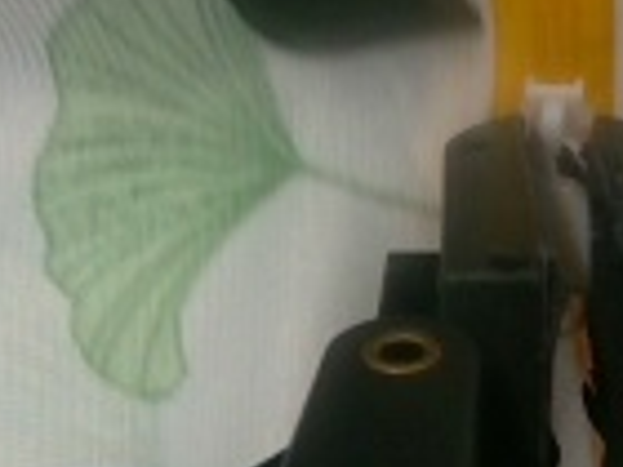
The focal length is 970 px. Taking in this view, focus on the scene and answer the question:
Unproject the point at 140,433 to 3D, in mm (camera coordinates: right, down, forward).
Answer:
(-17, 21, 106)

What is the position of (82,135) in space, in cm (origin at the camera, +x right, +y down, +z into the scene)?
(-2.6, -1.2, 11.8)

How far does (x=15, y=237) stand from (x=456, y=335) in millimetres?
62

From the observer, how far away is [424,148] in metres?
0.108

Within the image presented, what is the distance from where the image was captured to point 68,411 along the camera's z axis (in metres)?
0.108

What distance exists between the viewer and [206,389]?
106 mm

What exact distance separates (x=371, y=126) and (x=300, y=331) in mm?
24

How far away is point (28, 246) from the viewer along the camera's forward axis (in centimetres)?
11.5

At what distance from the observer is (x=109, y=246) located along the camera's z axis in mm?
114

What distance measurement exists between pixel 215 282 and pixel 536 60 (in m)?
0.043

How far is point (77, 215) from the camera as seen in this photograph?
0.115 meters

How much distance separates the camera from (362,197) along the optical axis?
110 millimetres

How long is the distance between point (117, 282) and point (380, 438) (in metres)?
0.056

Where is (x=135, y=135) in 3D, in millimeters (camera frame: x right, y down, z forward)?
(-20, -12, 117)

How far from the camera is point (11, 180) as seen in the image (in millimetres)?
118

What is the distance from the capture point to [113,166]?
0.382 feet
